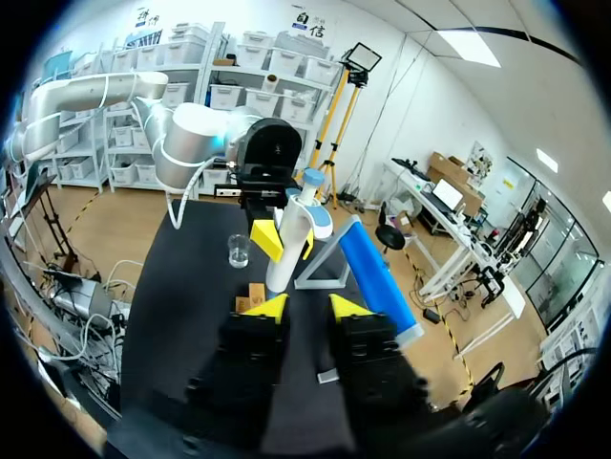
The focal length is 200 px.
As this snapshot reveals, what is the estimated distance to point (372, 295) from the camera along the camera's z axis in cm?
34.1

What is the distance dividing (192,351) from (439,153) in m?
3.79

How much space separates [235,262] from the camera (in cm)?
55.6

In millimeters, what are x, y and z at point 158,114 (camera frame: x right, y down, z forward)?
(-373, -269, 336)

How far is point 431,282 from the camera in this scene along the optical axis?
5.442ft

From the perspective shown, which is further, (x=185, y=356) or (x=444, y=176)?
(x=444, y=176)

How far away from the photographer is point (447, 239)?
9.776 ft

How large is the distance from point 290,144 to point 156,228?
1854 mm

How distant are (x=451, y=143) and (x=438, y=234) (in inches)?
64.34

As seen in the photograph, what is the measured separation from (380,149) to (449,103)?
1551mm

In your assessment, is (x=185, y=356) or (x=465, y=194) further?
(x=465, y=194)

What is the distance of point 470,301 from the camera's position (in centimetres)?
184.0

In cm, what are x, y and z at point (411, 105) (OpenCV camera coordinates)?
(142.6, -163.8, 219.5)

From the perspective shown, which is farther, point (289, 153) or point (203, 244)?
point (203, 244)

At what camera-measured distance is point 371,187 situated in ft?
9.67

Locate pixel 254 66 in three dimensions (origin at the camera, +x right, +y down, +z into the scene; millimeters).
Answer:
(-482, -1369, 1320)

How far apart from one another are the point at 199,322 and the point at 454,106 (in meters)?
3.89

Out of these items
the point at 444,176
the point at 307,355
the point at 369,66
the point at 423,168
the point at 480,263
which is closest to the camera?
the point at 307,355

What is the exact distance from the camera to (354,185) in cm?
286.1

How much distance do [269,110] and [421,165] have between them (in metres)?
2.58

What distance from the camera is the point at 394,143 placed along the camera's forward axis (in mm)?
2549

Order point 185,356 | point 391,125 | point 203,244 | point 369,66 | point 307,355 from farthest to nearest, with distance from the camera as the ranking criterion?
point 391,125 → point 369,66 → point 203,244 → point 307,355 → point 185,356

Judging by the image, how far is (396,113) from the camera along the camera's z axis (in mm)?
2247
